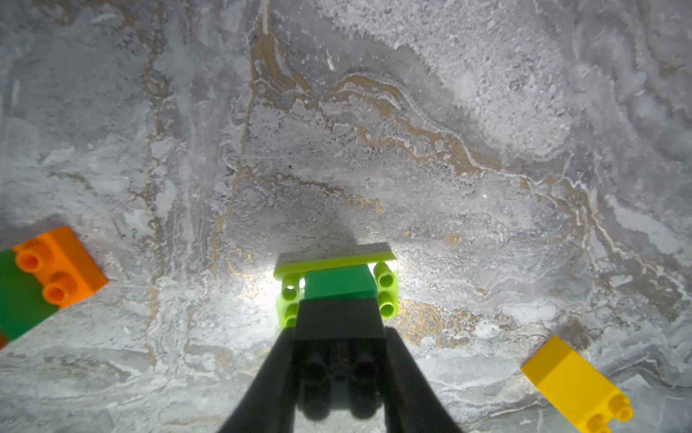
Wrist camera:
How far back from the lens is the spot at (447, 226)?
0.128 m

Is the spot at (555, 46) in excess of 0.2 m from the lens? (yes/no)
No

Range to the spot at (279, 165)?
0.112 m

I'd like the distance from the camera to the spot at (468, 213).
0.127 m

